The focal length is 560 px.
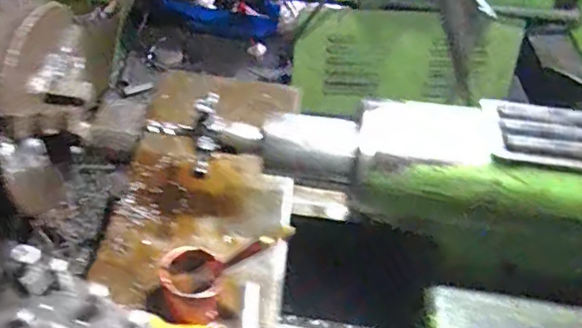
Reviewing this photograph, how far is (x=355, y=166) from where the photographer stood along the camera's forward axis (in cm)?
56.8

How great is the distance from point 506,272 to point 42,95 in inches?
22.67

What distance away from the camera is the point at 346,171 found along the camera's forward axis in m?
0.574

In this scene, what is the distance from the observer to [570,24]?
5.249ft

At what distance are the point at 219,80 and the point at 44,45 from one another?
1.042 ft

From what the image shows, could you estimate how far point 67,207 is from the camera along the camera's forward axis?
2.927 feet

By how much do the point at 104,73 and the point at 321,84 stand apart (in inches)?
25.61

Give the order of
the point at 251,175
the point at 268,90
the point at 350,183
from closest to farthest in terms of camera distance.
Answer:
1. the point at 350,183
2. the point at 251,175
3. the point at 268,90

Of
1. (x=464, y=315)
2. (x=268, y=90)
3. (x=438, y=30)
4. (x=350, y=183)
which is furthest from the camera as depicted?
(x=438, y=30)

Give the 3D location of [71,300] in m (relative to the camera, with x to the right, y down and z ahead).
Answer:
(-0.168, 0.105, 0.417)

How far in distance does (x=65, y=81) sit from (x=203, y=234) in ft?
0.774

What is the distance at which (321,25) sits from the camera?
1599mm

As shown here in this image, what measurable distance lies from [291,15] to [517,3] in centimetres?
70.3

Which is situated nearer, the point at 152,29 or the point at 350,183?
the point at 350,183

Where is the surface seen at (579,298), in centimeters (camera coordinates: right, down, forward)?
(33.4, 15.7, 67.9)

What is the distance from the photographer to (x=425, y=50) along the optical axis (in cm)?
165.2

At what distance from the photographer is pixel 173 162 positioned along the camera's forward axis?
726 mm

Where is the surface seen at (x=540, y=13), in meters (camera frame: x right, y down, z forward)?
(0.688, -0.416, 1.612)

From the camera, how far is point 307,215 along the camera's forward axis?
82.9cm

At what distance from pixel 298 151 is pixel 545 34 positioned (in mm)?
1320

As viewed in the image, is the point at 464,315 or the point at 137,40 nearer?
the point at 464,315

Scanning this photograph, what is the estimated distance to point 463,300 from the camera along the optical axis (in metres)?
0.663

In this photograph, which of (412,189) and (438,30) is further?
(438,30)
